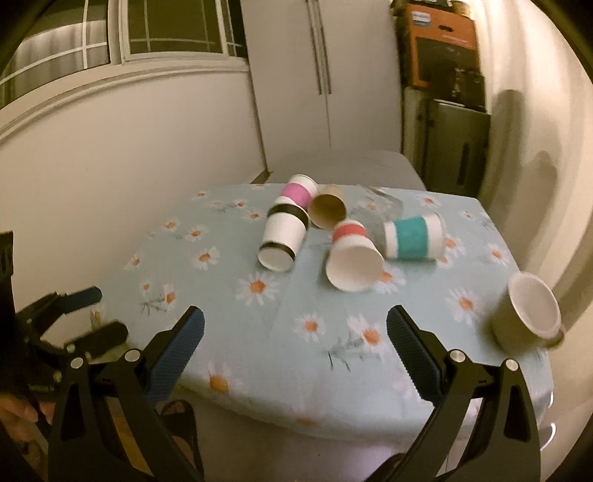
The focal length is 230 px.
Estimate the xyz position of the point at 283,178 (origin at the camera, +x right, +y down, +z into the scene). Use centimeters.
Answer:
(-3.4, -22.4, 72.8)

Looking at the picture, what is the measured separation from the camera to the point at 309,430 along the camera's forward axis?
196 mm

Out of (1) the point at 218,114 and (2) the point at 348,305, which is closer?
(2) the point at 348,305

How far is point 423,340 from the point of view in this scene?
7.5cm

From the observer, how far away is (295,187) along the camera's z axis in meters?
0.429

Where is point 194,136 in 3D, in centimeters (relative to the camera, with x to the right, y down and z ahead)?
(-48.0, -53.5, 93.9)

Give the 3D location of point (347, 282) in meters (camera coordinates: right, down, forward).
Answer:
(0.070, 0.048, 0.292)

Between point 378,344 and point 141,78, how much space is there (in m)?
1.059

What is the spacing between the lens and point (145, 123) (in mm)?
645

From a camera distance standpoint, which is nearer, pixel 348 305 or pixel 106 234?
pixel 348 305

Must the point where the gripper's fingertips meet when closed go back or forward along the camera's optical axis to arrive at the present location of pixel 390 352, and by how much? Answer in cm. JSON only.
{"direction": "forward", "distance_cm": 9.0}

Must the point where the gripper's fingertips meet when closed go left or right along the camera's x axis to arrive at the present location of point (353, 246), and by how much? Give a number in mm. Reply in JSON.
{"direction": "right", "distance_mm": 69}

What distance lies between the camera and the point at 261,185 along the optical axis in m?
0.605

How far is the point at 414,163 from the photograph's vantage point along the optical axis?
3.780ft

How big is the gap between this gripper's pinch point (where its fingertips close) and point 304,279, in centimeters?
19.9

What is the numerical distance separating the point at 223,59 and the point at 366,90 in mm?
912

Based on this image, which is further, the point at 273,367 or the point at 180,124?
the point at 180,124

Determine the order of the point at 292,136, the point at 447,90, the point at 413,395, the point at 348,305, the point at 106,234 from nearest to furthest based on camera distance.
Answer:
the point at 413,395
the point at 348,305
the point at 106,234
the point at 447,90
the point at 292,136

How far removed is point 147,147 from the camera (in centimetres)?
68.9

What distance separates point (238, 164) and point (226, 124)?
28.4 cm

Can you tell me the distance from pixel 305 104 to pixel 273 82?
280mm

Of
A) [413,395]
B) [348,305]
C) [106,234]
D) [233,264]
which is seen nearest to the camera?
[413,395]

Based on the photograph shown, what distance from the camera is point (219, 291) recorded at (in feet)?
1.072

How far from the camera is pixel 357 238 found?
27.6 cm

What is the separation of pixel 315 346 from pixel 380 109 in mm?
1486

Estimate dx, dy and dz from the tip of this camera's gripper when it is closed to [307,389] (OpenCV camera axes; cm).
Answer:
(1.3, 11.1, 7.2)

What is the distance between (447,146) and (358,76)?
736 mm
